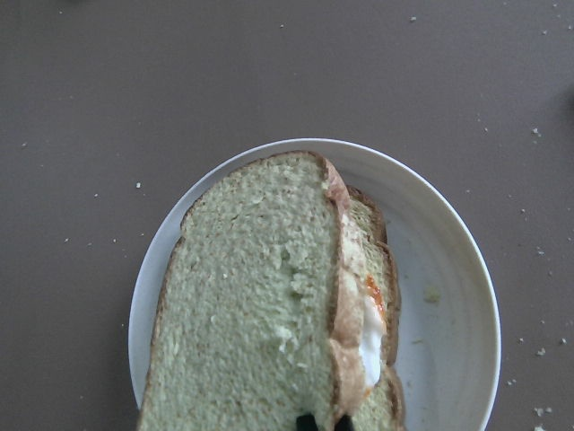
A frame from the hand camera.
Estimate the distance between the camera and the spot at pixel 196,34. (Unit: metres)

0.327 m

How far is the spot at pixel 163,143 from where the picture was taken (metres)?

0.315 m

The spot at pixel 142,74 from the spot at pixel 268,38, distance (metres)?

0.114 m

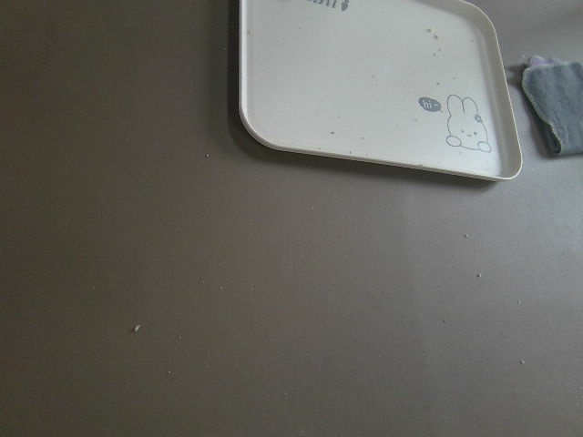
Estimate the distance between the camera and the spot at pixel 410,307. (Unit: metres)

0.358 m

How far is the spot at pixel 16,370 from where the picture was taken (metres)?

0.245 m

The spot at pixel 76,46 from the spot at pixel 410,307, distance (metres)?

0.332 m

